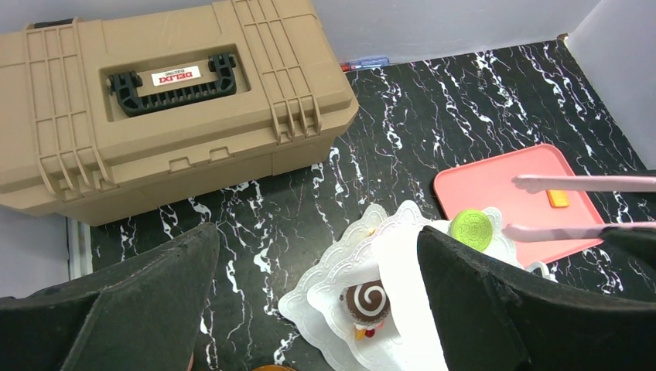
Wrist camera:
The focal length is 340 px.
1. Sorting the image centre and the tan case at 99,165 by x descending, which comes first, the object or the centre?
the centre
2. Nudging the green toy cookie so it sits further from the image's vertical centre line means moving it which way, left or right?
right
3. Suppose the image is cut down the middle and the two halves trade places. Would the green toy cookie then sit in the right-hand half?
no
